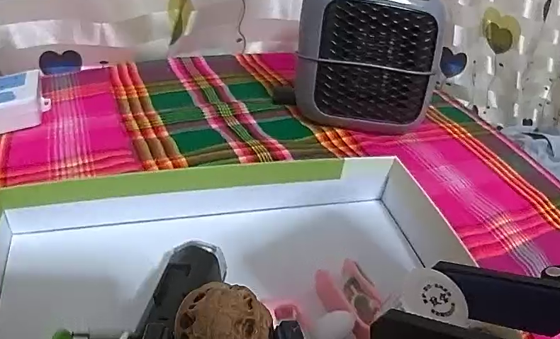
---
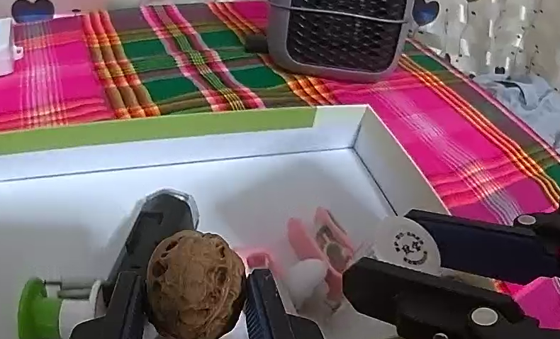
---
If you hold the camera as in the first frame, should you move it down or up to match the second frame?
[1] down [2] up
[1] down
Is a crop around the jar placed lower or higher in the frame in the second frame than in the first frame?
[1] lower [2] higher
[2] higher
